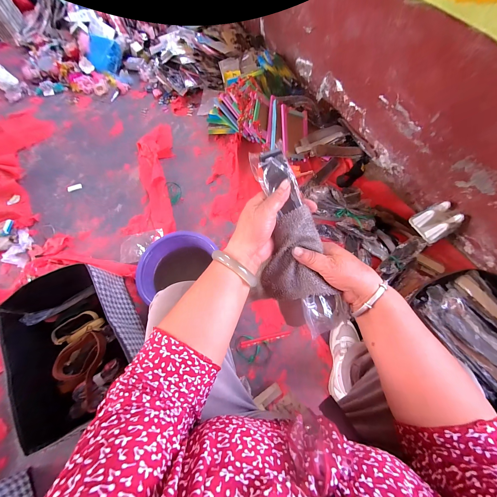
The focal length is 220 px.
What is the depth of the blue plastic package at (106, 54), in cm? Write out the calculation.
Edges: (104, 37), (104, 72)
Actual size ≈ 21.1 cm
Size in the image = 72 - 37 = 35 px
Distance = focal length × actual size / size in the image = 220 × 21.1 / 35 = 132.6 cm
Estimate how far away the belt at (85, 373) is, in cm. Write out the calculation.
Edges: (100, 331), (82, 409)
Actual size ≈ 24.8 cm
Size in the image = √((100 - 82)² + (409 - 331)²) = 80 px
Distance = focal length × actual size / size in the image = 220 × 24.8 / 80 = 68.2 cm
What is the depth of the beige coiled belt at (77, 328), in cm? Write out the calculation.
Edges: (51, 339), (102, 317)
Actual size ≈ 18.7 cm
Size in the image = √((102 - 51)² + (339 - 317)²) = 56 px
Distance = focal length × actual size / size in the image = 220 × 18.7 / 56 = 73.5 cm
